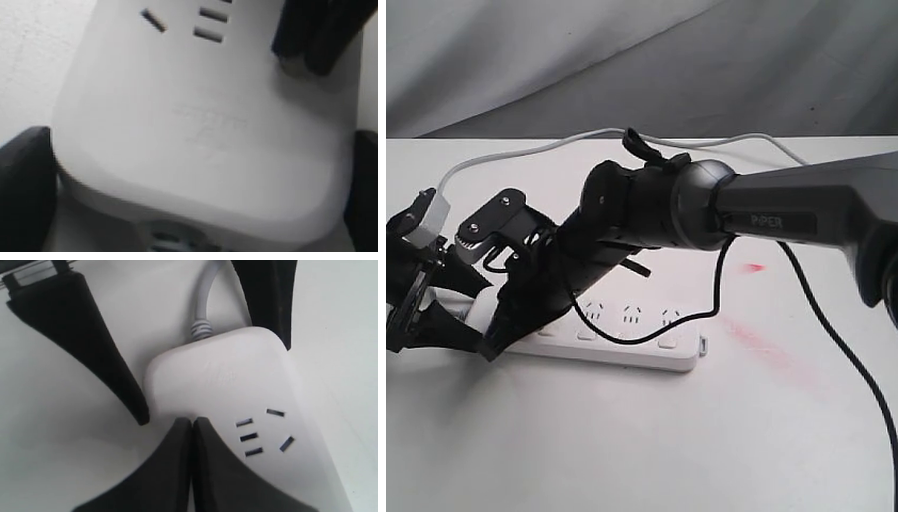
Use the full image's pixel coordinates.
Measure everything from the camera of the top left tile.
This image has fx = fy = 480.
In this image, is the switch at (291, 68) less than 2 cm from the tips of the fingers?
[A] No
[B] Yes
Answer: A
